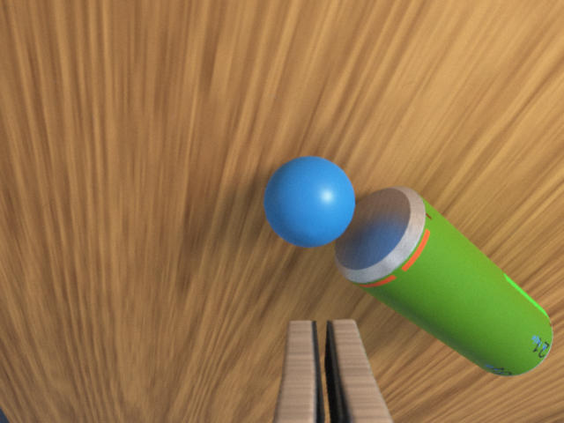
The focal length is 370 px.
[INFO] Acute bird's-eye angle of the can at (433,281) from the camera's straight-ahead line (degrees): 51
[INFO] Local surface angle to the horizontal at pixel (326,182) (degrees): 65
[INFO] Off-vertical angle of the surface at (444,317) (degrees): 89
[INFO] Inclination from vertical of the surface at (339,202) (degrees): 38
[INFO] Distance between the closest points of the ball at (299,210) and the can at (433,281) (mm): 8
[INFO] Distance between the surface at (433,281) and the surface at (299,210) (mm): 68
